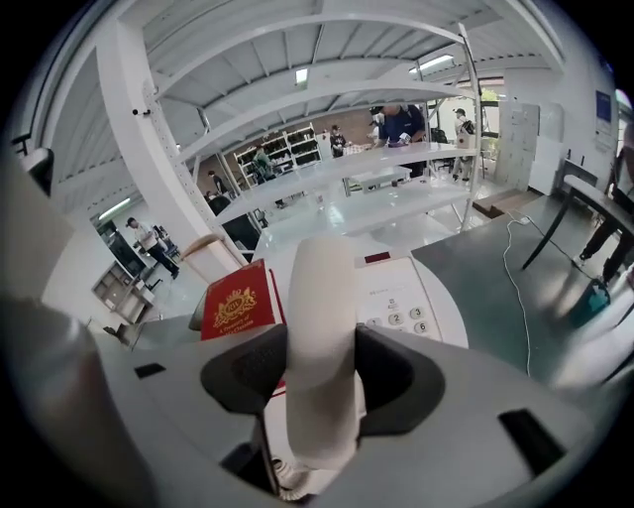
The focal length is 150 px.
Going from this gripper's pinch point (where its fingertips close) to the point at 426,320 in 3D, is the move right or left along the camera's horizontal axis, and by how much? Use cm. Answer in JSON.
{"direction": "right", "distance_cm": 13.9}

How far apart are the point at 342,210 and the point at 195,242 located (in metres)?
1.101

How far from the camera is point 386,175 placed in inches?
52.68

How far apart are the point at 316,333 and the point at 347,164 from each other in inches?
38.41

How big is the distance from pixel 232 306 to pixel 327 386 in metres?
0.256

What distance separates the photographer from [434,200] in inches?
37.63

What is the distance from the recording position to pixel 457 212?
1.118 metres

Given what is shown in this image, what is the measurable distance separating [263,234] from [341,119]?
4864 mm

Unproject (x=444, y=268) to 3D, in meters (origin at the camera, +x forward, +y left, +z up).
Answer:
(0.873, -0.871, -0.109)

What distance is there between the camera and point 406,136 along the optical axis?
1.087 meters

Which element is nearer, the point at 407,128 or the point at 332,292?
the point at 332,292

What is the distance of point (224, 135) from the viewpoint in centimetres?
56.5

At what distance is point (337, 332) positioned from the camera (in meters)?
0.084

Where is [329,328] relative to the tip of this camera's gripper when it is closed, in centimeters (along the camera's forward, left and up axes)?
(-2.2, -1.3, 0.7)

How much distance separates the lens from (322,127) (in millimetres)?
3979

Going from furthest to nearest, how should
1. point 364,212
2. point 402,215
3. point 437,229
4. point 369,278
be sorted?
point 437,229 > point 364,212 > point 402,215 > point 369,278

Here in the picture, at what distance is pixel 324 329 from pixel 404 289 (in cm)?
14.9

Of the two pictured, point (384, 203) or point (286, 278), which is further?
point (384, 203)

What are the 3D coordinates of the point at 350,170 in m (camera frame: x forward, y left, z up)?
(0.741, -0.163, 0.444)

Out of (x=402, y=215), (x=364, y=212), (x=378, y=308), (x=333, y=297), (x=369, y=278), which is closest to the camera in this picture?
(x=333, y=297)

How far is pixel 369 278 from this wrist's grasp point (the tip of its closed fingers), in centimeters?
12.7

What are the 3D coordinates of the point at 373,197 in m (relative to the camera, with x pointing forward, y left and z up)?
(1.272, -0.489, 0.496)

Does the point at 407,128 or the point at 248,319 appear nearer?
the point at 248,319

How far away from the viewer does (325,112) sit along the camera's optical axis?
36.89 inches

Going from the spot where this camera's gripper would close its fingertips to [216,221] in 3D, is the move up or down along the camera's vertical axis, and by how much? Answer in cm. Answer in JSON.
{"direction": "up", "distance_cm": 24.3}

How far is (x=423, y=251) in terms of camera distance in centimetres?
104.3

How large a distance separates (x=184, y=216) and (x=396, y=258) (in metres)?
0.991
